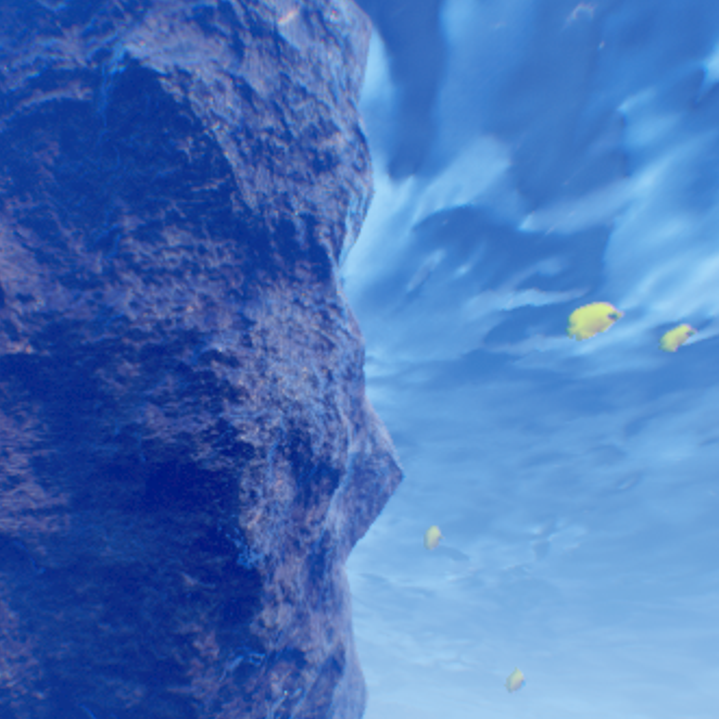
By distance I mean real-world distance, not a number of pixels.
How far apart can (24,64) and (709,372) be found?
12190 millimetres

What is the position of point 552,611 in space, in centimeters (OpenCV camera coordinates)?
(678, 909, 2479)

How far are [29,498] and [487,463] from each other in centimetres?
1277

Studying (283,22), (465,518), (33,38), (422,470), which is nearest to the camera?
(33,38)

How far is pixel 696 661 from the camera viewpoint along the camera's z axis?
89.0ft

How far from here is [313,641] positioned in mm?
6911

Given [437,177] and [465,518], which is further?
[465,518]

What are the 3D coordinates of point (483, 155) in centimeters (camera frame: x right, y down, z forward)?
(163, -274, 1049)

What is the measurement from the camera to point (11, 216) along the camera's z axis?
6.42m

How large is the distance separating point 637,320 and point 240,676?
9.44 m

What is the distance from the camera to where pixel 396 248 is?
472 inches

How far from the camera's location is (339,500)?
766cm

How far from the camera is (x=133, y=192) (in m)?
6.50

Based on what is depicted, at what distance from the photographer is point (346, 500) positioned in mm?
7930

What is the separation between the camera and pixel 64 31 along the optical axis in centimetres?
656

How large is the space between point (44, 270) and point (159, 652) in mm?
3724

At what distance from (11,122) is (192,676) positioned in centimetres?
540

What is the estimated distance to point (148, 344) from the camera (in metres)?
6.18

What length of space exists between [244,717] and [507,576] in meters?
17.7

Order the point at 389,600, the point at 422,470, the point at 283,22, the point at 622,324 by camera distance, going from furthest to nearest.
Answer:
the point at 389,600 → the point at 422,470 → the point at 622,324 → the point at 283,22

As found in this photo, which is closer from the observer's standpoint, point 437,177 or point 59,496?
point 59,496

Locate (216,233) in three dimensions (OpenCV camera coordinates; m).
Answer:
(-1.38, -1.14, 6.63)

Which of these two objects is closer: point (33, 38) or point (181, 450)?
point (181, 450)
